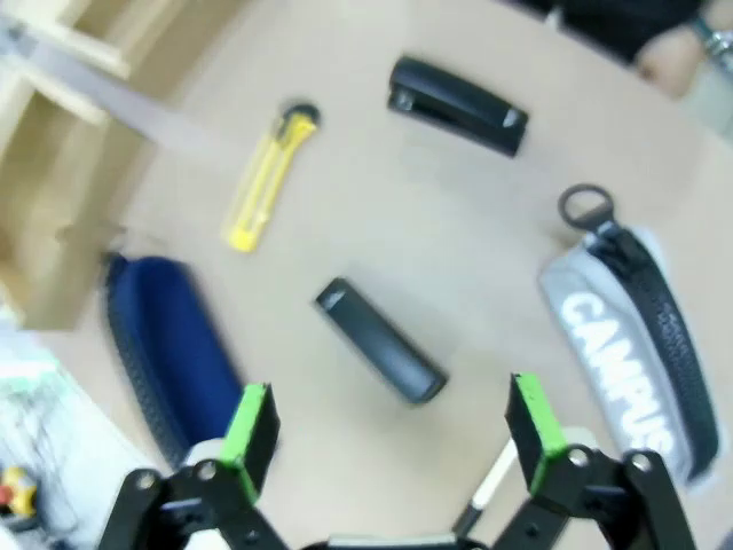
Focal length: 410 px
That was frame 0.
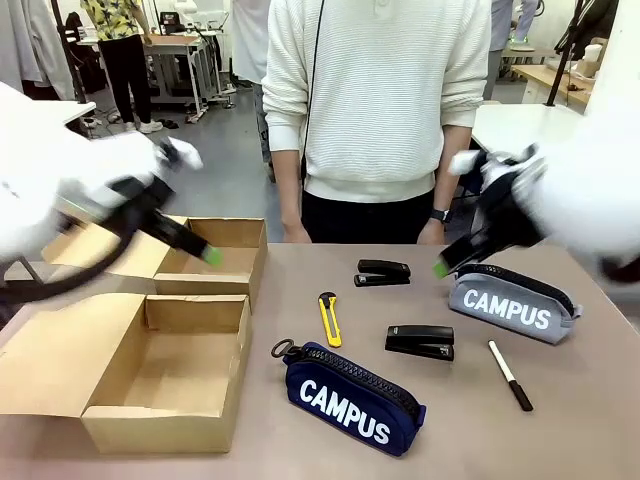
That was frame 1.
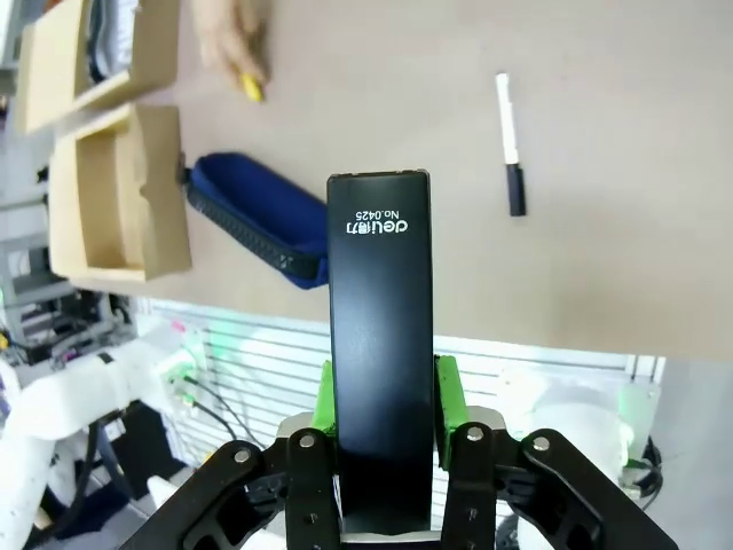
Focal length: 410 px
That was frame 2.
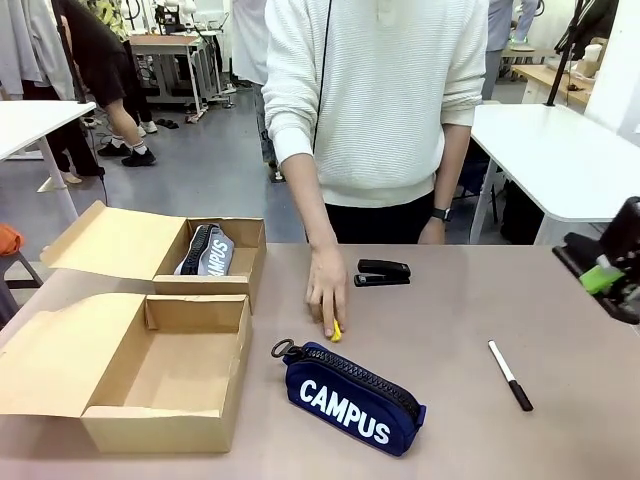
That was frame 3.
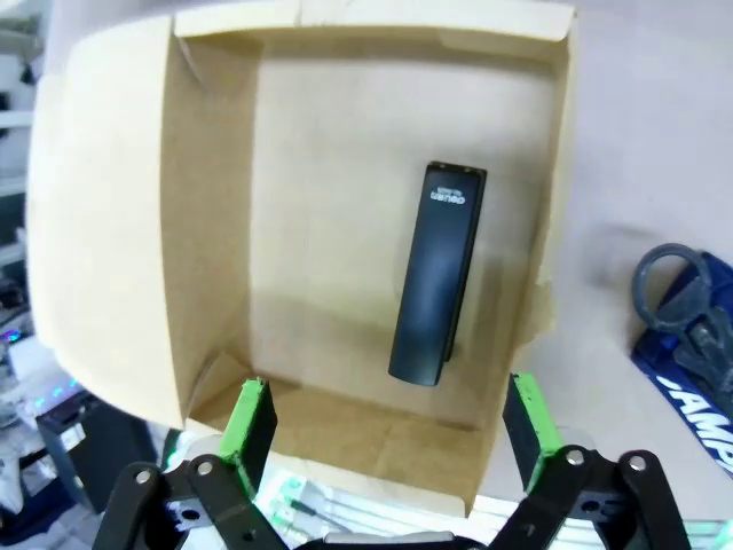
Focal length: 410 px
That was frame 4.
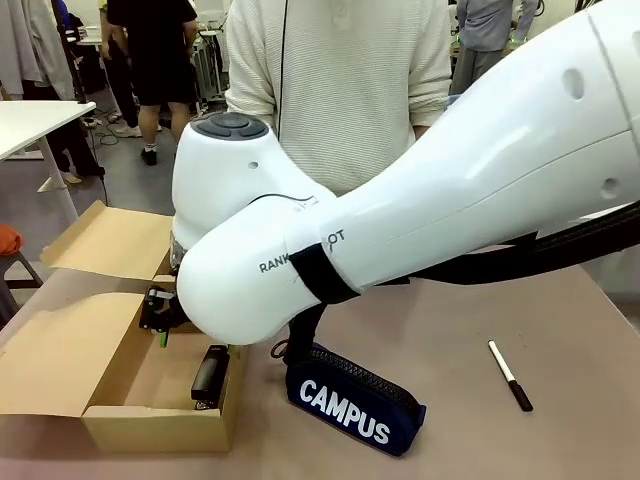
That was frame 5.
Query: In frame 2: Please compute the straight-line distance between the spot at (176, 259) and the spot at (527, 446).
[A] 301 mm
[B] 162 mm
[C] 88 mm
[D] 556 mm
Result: D
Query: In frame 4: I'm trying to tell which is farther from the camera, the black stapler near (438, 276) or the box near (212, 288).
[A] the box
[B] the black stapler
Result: A
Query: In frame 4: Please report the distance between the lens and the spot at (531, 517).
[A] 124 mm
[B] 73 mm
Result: B
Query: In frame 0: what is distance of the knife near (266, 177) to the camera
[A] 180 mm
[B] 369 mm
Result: B
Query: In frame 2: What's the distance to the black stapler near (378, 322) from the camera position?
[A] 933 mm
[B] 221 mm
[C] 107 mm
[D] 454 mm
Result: C
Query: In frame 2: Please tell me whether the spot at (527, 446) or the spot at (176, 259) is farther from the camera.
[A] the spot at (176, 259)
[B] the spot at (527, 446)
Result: A
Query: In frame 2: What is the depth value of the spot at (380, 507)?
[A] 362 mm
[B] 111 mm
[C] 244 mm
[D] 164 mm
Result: B
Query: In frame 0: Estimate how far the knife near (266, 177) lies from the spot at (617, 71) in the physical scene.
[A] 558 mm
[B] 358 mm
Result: B
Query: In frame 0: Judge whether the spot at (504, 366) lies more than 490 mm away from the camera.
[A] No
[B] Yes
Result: A
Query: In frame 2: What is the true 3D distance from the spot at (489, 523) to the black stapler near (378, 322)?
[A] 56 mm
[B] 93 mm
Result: A
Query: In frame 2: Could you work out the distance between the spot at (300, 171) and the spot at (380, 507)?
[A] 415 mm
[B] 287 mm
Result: A
